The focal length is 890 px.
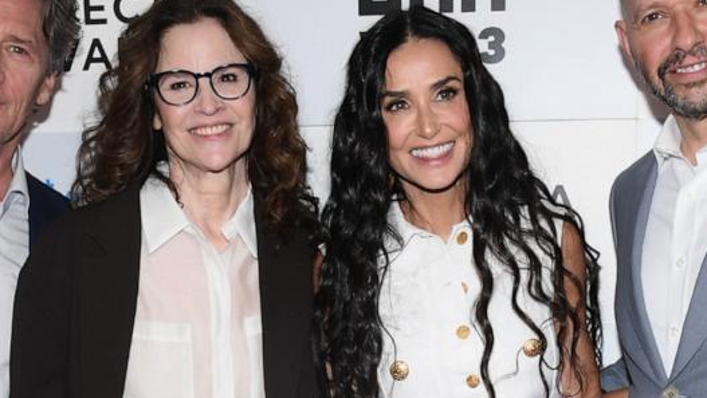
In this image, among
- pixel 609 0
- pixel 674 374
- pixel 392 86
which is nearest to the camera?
pixel 674 374

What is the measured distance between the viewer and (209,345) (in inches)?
86.0

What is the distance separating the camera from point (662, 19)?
2123mm

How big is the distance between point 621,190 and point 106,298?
1.44 m

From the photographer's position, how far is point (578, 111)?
10.3 ft

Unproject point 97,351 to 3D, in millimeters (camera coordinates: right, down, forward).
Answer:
(-610, 364, 2099)

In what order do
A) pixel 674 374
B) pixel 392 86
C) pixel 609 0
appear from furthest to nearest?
1. pixel 609 0
2. pixel 392 86
3. pixel 674 374

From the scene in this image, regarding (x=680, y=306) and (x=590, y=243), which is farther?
(x=590, y=243)

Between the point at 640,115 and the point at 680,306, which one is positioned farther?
the point at 640,115

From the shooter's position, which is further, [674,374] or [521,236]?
[521,236]

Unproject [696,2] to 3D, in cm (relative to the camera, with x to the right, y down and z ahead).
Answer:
(80, -46, 209)

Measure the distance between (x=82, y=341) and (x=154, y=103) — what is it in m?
0.63

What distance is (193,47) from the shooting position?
229 centimetres

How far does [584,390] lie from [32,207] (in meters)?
1.67

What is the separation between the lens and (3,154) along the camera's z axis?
255 cm

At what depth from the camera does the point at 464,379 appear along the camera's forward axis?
2226 millimetres

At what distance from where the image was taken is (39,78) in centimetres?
258

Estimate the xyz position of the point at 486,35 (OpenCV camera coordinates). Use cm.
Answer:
(46, -57, 314)

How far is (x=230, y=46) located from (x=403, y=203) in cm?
63

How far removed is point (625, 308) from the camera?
230 cm

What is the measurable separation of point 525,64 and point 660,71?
1.06m

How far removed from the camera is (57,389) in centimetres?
213

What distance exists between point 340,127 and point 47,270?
2.87ft
